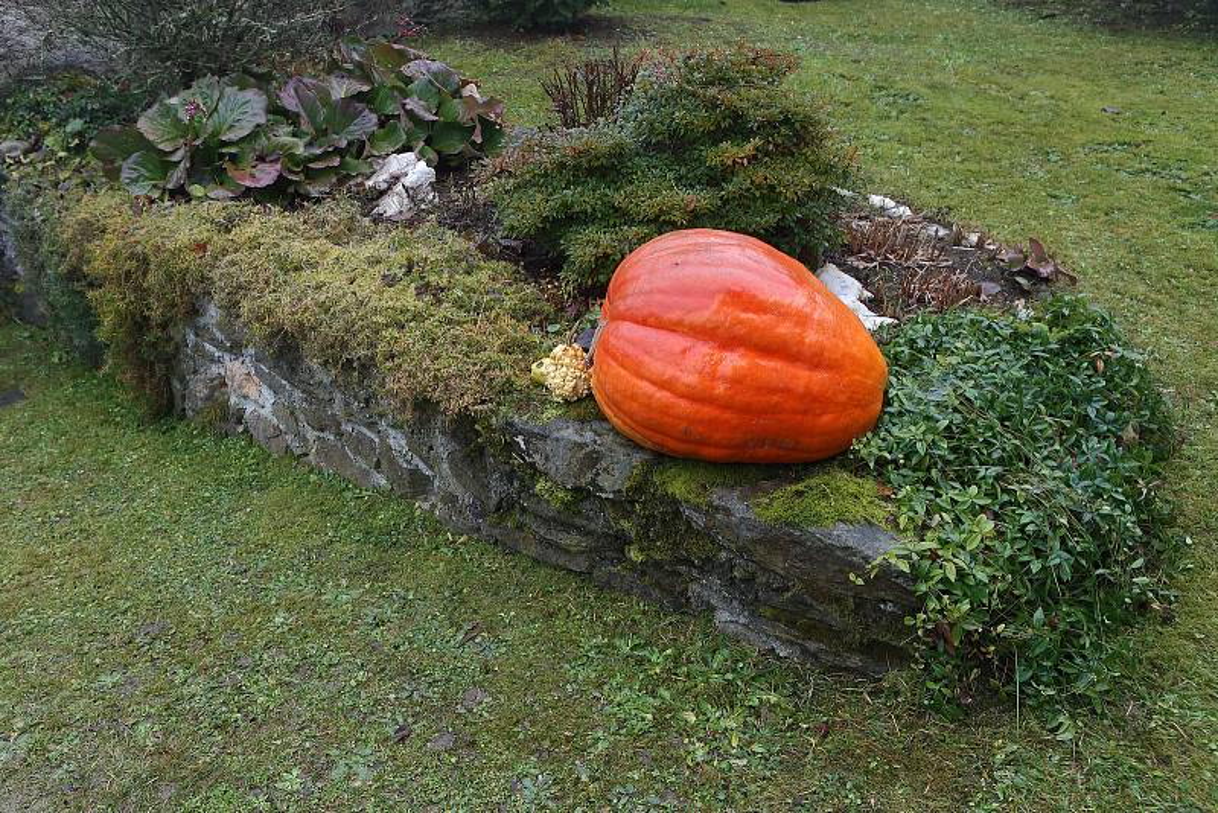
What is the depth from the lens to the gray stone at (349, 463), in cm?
417.2
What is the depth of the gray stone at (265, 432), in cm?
451.6
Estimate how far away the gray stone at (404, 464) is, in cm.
389.1
